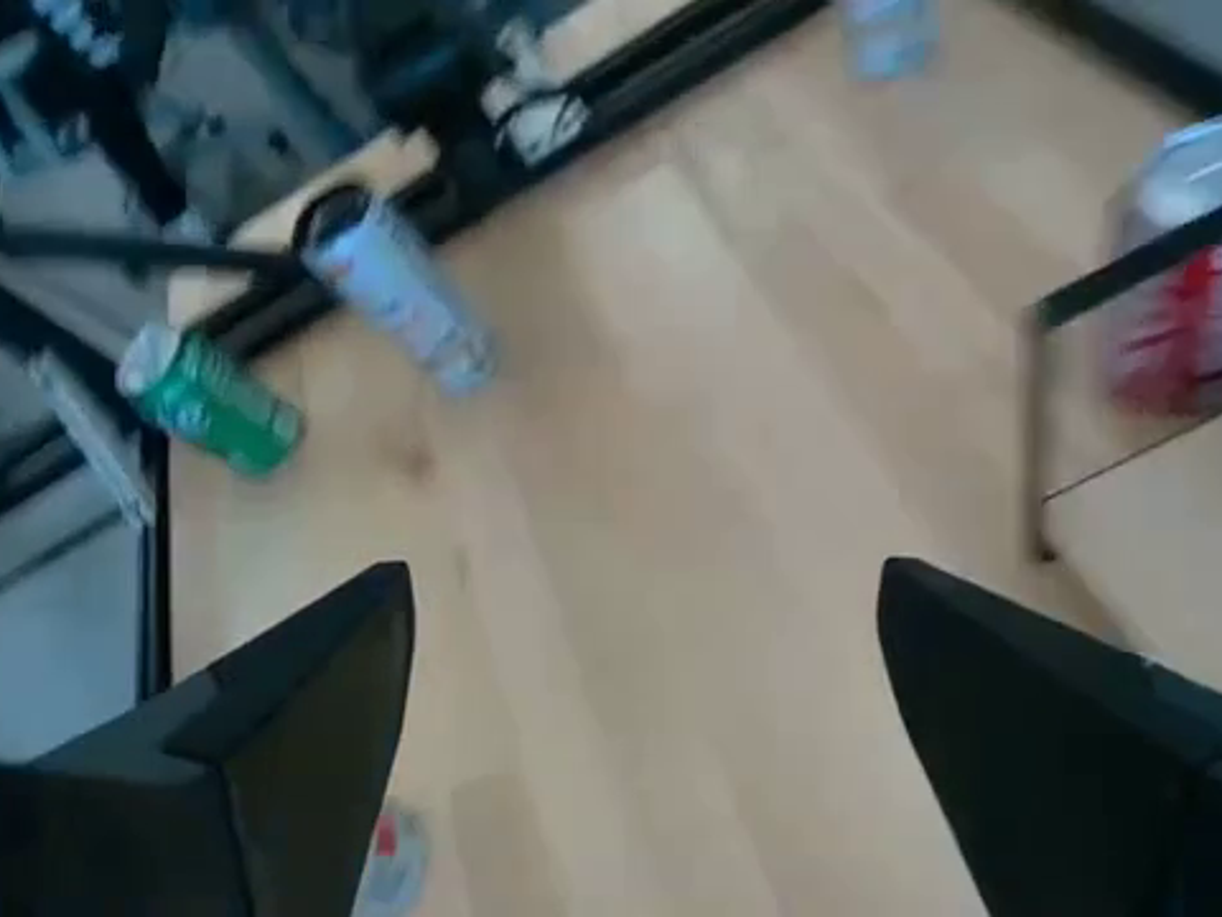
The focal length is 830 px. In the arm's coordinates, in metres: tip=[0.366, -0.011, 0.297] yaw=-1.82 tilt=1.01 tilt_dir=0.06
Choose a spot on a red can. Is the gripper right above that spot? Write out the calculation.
Red can: pixel (1187, 322)
Going straight down, the gripper lands at: (918, 877)
Gap right in the picture ≈ 0.152 m
Gap up in the picture ≈ 0.187 m
Picture right, in the arm's axes = (cos(yaw), sin(yaw)) = (cos(-1.82), sin(-1.82)) = (-0.247, -0.969)
Picture up, in the arm's axes = (-sin(yaw), cos(yaw)) = (0.969, -0.247)
Move = gap right · picture right + gap up · picture up = 0.152 · (-0.247, -0.969) + 0.187 · (0.969, -0.247) = (0.144, -0.193) m
Goal = tip + move = (0.366, -0.011) + (0.144, -0.193) = (0.510, -0.204) m
Length of the move = √(0.144² + (-0.193)²) = 0.241 m
Lined up (within 0.02 m)? 0.241 ≥ 0.02, so no
